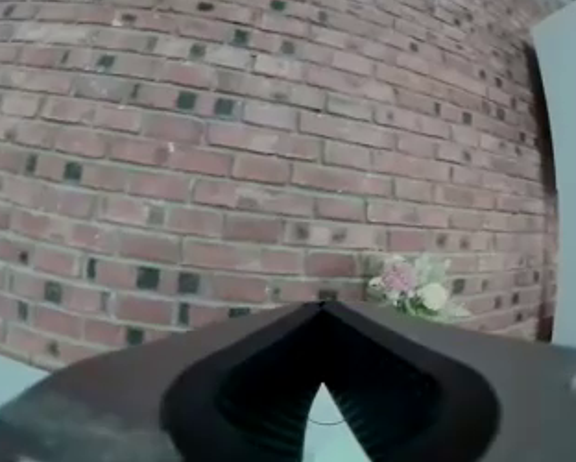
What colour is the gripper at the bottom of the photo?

Black or dark grey

Compute the depth of the spot at pixel (152, 178) in camera coordinates.

49.7 cm.

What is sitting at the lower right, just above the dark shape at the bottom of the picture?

It is a bunch of flowers with some greenery.

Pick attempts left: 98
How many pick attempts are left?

98 pick attempts

camera to the red brick wall at (196, 89) distance pls

50.2 cm.

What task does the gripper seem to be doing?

No clear task can be made out, as the gripper doesn't appear to be holding anything.

Determine the distance from the spot at pixel (89, 52) to the red brick wall at (196, 89).

26.0 cm.

Looking at this photo, what's the depth of the spot at pixel (348, 67)?

56.0 cm.

